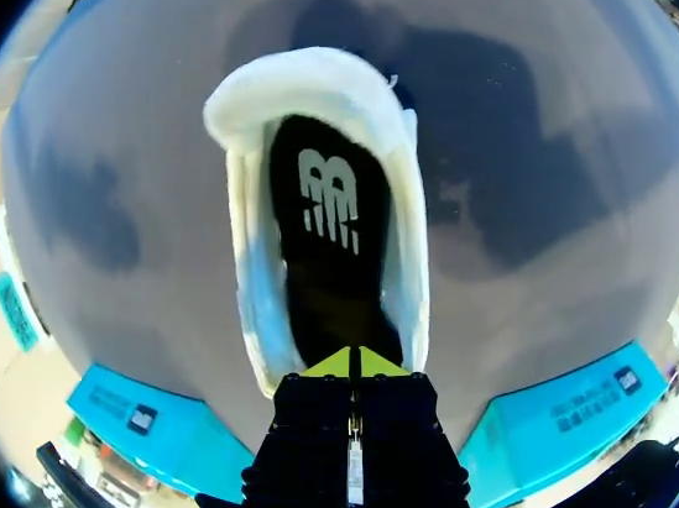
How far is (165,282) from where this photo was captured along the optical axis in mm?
217

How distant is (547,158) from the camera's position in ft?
0.468

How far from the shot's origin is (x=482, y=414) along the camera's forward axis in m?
0.283

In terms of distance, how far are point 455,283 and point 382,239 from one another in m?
0.094

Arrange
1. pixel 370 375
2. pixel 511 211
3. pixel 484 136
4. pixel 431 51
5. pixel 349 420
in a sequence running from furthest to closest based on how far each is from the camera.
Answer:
pixel 511 211, pixel 484 136, pixel 431 51, pixel 370 375, pixel 349 420

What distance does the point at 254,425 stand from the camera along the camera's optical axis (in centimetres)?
32.6

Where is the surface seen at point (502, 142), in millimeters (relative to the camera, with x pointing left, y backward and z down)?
(-112, -144, -78)

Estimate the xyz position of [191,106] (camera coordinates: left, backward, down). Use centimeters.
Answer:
(11.2, -14.8, -10.7)

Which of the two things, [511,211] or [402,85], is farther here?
[511,211]

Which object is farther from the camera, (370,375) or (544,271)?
(544,271)

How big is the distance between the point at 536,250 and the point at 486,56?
0.524 feet

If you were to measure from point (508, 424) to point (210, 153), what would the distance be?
0.418 m

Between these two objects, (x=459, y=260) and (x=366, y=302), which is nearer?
(x=366, y=302)

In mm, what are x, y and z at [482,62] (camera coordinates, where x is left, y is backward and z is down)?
(-94, -121, -130)

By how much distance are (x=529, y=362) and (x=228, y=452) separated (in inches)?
18.82

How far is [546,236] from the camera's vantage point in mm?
169

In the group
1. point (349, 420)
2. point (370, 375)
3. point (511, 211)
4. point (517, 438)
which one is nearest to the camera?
point (349, 420)

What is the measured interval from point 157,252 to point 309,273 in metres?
0.163

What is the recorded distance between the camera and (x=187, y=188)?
0.176m

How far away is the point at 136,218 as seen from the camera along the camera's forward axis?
0.190m

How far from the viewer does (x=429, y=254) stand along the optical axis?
0.184 m

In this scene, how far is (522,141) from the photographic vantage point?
0.141 m

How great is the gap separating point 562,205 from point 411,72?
6.35 inches
